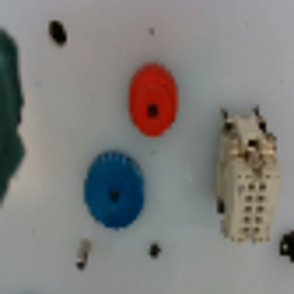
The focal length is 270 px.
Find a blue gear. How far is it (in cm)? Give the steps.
Position in the image: (110, 187)
Endpoints: (85, 189), (141, 189)
Apparent size = 141 - 85 = 56 px
True size: about 5.7 cm
Distance = focal length * true size / apparent size = 270 * 5.7 / 56 = 27.5 cm
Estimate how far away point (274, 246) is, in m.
0.29
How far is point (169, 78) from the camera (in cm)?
22.7
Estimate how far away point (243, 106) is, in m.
0.25
